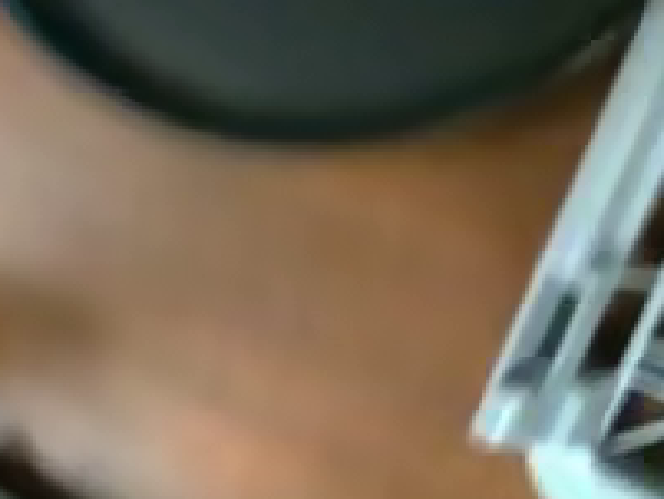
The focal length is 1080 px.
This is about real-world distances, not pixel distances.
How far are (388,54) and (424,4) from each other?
0.021 m

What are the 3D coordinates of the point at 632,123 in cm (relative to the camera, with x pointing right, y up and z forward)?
(6.8, 2.8, 23.7)

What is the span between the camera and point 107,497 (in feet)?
1.372

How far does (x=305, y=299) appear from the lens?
0.381m

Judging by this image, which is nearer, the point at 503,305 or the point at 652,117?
the point at 652,117

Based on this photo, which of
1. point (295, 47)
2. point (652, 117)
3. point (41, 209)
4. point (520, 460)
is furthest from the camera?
point (41, 209)

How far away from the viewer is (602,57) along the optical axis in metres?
0.328

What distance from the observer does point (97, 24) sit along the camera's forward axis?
421 mm

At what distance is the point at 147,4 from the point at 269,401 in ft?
0.511

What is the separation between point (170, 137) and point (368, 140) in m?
0.089

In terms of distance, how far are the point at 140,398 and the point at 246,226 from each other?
0.079 metres

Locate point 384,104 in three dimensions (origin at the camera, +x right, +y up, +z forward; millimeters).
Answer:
(19, 50, 366)

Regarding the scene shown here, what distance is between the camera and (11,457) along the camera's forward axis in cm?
44.0

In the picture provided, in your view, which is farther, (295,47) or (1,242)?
(1,242)

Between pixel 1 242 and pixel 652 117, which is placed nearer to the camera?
pixel 652 117

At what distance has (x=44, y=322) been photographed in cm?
43.3

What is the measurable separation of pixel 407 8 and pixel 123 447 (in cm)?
19.6

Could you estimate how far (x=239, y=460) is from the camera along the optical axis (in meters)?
0.391

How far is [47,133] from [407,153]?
0.155 metres

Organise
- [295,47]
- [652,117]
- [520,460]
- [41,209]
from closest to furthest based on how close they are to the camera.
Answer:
[652,117], [520,460], [295,47], [41,209]

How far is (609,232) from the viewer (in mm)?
249

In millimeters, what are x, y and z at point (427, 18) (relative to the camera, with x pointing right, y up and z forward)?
(33, 78, 361)

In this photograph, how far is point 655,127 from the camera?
24.4cm
